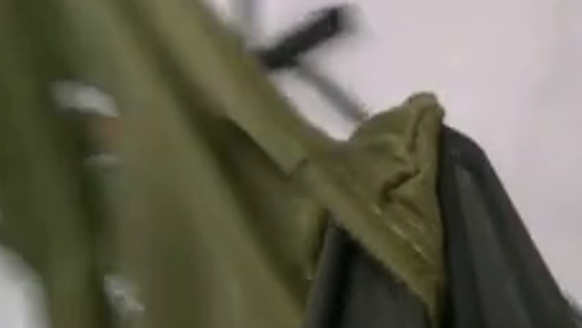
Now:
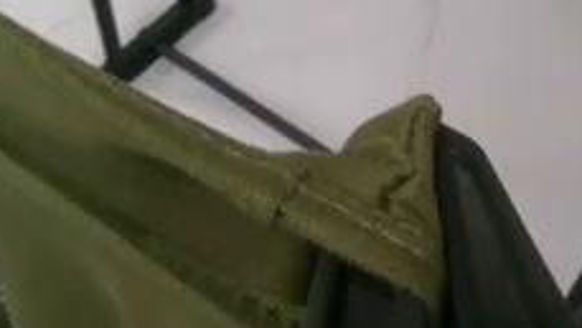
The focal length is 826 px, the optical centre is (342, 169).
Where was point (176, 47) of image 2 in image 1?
[309, 57]
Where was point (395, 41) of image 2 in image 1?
[519, 86]
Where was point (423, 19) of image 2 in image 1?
[550, 68]
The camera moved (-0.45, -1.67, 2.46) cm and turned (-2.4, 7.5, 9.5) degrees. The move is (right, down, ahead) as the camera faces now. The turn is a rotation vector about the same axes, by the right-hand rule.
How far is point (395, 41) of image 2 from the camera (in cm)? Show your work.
Same point in image 1: (519, 86)
Lens distortion: small
With the camera's turn undone = (519, 86) rotated by (2.4, -7.5, -9.5) degrees = (391, 34)
Shift in y = 34 - 41 = -7 px, too small to triangulate
Depth by eye: about 130.3 cm
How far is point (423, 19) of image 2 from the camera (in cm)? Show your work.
Same point in image 1: (550, 68)
Lens distortion: small
With the camera's turn undone = (550, 68) rotated by (2.4, -7.5, -9.5) degrees = (418, 12)
Shift in y = 12 - 19 = -7 px, too small to triangulate
Depth by eye: about 133.5 cm
